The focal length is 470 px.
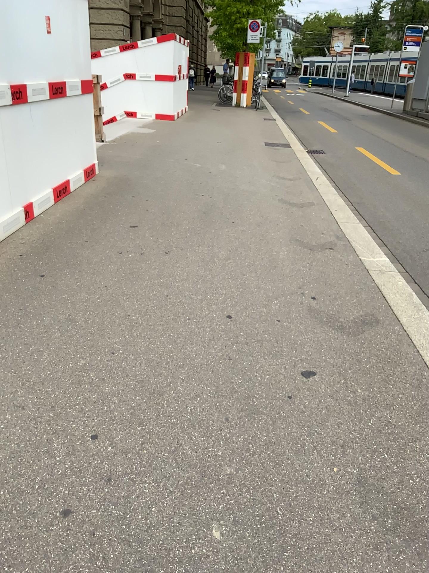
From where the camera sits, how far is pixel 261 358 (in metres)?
2.49

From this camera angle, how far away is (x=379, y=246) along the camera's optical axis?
430cm

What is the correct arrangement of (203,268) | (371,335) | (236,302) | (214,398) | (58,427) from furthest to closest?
(203,268), (236,302), (371,335), (214,398), (58,427)

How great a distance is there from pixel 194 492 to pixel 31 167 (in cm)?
344

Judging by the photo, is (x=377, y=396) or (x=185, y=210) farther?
(x=185, y=210)

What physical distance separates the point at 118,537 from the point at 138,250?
2.51 meters

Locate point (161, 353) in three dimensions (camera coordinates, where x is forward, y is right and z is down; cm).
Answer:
(245, -28, 36)

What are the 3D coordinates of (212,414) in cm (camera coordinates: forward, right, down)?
(206, -1, 56)

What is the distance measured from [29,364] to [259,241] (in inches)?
92.7

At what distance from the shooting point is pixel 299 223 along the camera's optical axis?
4.63m

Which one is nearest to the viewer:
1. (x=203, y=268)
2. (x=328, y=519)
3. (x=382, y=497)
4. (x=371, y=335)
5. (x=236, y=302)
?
(x=328, y=519)

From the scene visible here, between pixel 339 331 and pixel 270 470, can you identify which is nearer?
pixel 270 470

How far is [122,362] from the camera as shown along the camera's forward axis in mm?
2354

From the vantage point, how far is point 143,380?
7.34ft

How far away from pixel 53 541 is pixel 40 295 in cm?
175

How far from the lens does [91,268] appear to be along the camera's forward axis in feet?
11.1

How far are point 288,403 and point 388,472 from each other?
51cm

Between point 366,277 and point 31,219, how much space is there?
9.42 feet

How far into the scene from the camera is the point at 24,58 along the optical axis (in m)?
4.01

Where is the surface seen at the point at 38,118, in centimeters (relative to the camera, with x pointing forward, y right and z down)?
(424, -158, -148)

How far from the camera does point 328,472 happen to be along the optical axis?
181cm

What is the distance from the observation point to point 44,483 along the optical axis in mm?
1652
